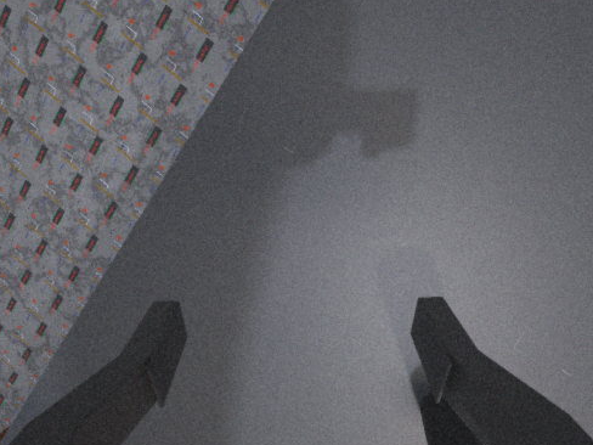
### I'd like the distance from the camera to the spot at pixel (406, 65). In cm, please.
Approximately 21.8 centimeters

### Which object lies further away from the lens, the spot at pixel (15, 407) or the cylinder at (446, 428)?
The spot at pixel (15, 407)

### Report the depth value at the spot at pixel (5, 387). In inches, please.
Approximately 60.0 inches

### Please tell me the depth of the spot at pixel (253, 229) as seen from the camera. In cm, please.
Approximately 26.4 centimeters

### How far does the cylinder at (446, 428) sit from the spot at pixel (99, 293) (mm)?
Approximately 303 millimeters

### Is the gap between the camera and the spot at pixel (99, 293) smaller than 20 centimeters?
No

